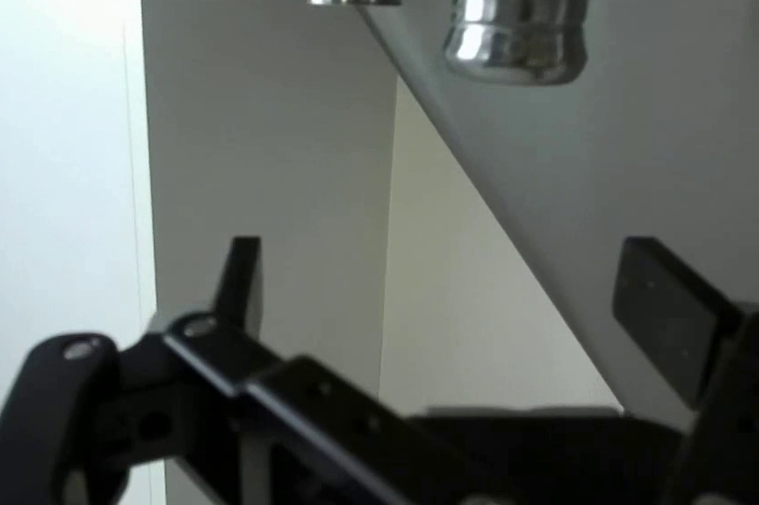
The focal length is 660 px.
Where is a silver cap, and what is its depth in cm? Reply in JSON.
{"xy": [516, 43], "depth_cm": 15.9}
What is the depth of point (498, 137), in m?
0.295
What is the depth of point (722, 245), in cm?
26.5
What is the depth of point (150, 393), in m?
0.112
